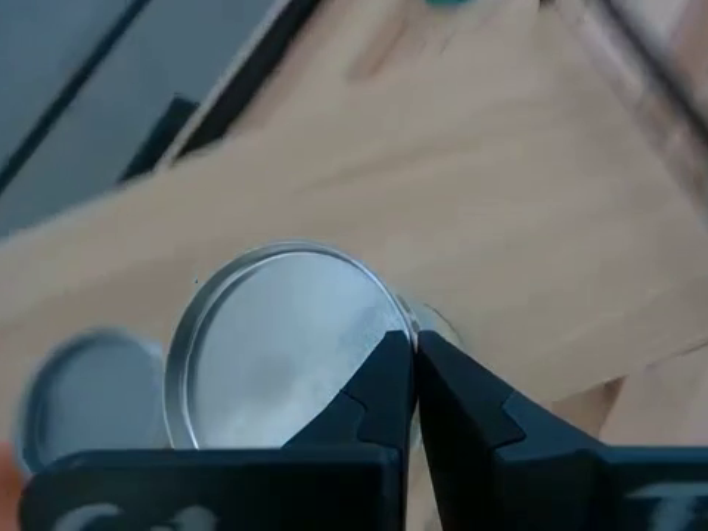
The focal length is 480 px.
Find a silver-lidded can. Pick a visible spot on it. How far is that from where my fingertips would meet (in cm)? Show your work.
Where the fingertips would meet: at (411, 353), depth ≈ 11.0 cm
Silver-lidded can: at (289, 317), depth ≈ 12.5 cm
Forward = object depth − fingertip depth = 12.5 − 11.0 = 1.5 cm
Right of the fingertips ≈ -3.0 cm
Down from the fingertips ≈ -0.7 cm
Total distance = √(forward² + right² + down²) = √(1.5² + (-3.0)² + (-0.7)²) = 3.4 cm
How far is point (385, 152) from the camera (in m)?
0.259
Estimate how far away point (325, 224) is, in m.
0.253
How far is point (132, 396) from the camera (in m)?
0.183
